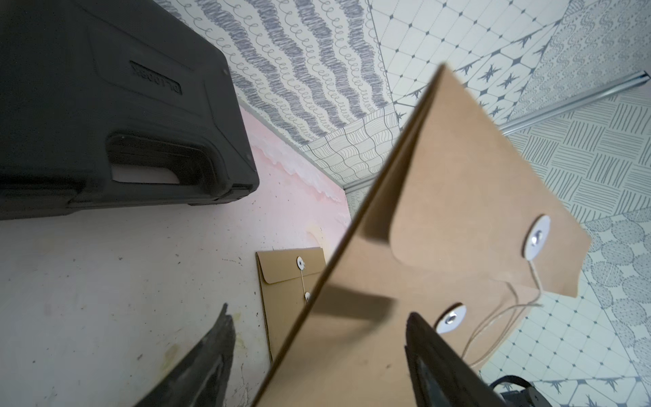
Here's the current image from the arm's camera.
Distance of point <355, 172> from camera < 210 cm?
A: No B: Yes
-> B
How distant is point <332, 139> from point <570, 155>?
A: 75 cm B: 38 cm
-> A
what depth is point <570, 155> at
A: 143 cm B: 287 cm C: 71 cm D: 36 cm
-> C
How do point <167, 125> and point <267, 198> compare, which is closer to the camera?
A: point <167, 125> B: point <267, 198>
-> A
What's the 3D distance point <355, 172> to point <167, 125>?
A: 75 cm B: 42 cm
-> A
